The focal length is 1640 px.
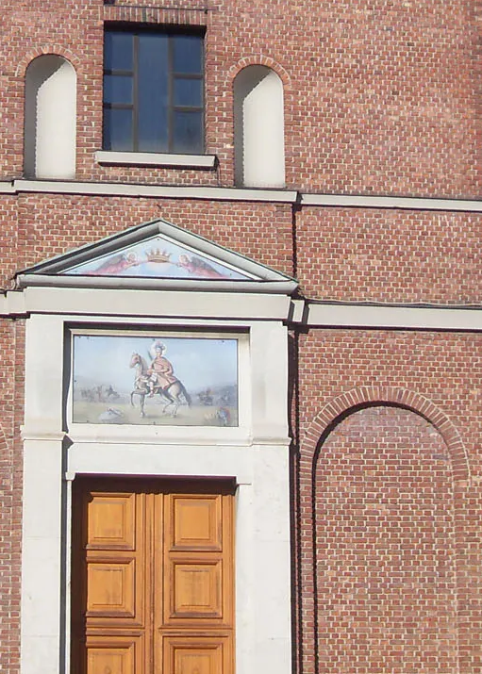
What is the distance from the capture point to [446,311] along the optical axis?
18266 mm

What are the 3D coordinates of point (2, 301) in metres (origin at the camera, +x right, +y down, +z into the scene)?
(-2.53, -0.37, 17.40)

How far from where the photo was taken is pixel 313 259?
18.2m

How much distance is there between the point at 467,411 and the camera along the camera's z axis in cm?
1823

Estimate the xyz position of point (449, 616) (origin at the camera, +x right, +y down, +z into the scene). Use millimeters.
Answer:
(2180, 2925, 17862)

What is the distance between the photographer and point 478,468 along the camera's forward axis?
18.1 m

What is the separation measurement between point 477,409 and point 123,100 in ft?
17.1

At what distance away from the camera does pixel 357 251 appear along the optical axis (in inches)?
722

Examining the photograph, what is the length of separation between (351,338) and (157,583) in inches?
132

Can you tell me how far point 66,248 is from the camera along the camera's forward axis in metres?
17.7

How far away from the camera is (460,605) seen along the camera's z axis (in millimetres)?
17776

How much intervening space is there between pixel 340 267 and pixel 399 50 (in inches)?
107

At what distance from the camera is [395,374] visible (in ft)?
59.6

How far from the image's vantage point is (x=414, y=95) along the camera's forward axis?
18851 millimetres

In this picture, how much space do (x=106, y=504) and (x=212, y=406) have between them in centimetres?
152

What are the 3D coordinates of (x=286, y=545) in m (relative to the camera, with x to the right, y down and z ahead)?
(0.46, 2.14, 17.38)

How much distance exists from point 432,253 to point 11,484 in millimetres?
5313

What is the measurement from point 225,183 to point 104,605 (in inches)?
186
